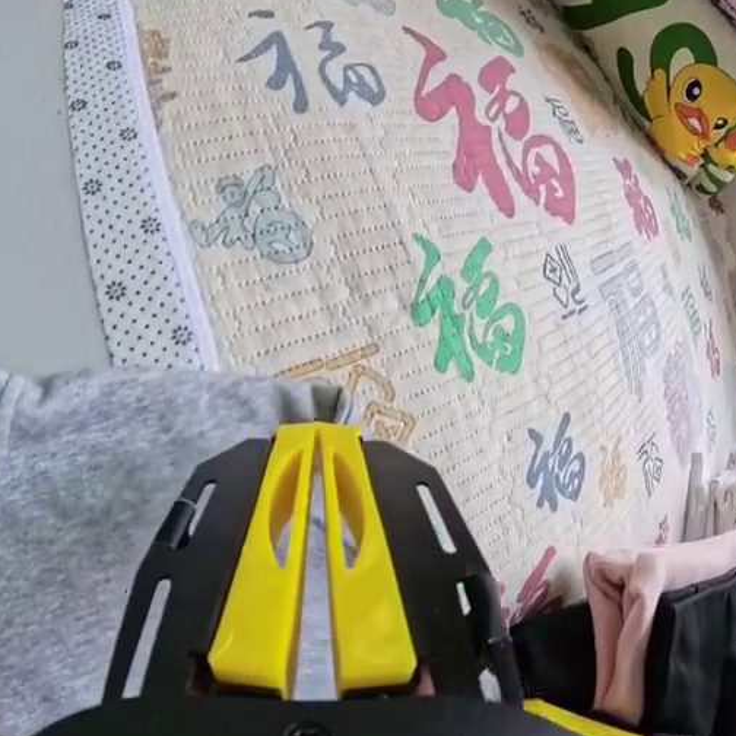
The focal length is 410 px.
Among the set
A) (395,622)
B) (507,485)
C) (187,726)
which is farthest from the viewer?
(507,485)

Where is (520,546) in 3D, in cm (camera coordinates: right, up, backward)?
(13.2, -14.5, -31.1)

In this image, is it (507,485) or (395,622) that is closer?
(395,622)

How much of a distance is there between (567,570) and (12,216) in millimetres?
509

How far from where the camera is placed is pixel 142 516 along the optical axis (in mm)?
178

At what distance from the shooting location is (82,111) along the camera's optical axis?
7.48 inches

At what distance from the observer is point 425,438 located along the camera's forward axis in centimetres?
27.7

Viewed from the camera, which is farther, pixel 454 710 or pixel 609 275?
pixel 609 275

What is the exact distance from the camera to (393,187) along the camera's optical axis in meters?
0.29

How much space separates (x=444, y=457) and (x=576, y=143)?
45.4 cm

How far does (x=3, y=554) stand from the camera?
0.446 feet

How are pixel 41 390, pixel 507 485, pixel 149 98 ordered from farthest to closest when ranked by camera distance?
pixel 507 485
pixel 149 98
pixel 41 390

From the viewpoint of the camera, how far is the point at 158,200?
0.21m

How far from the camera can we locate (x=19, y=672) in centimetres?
12.3

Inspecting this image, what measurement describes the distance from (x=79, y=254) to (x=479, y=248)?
28.6 cm

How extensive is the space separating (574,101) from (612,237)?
0.22 m

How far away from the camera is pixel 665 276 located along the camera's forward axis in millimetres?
546

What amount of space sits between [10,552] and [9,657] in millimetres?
62

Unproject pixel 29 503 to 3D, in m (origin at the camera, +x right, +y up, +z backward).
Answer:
(-0.166, -0.063, -0.149)

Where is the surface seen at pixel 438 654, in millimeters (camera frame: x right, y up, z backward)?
(13, -48, -58)

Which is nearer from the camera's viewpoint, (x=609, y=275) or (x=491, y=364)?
(x=491, y=364)

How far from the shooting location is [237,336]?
22.5cm

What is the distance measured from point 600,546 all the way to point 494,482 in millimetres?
191
